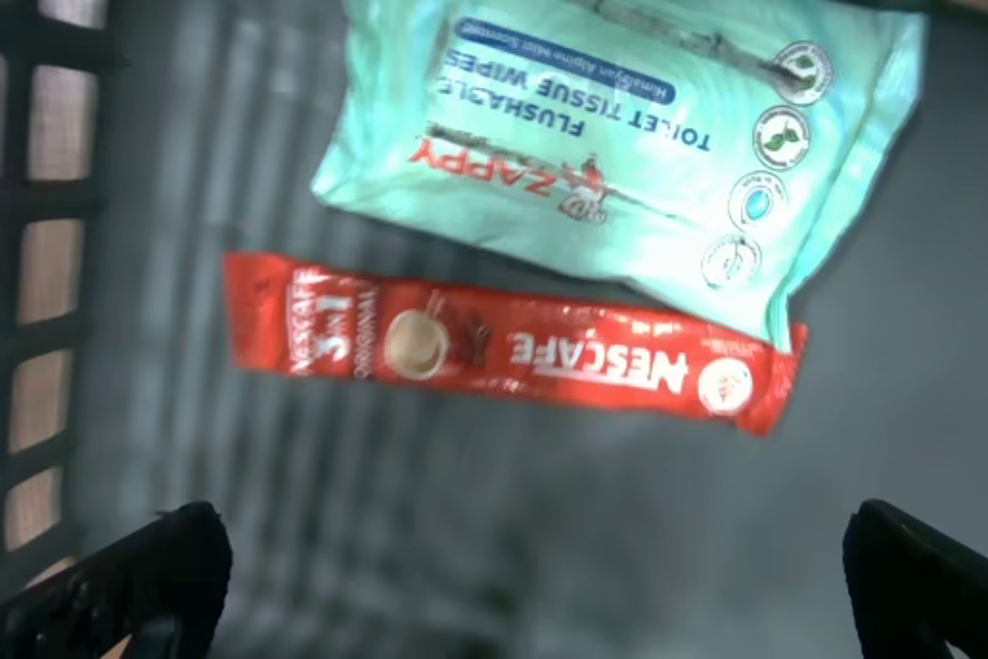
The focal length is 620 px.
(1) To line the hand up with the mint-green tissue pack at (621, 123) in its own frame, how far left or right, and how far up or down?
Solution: 0.019m to the right / 0.049m up
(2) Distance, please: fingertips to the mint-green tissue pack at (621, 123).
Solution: roughly 0.092m
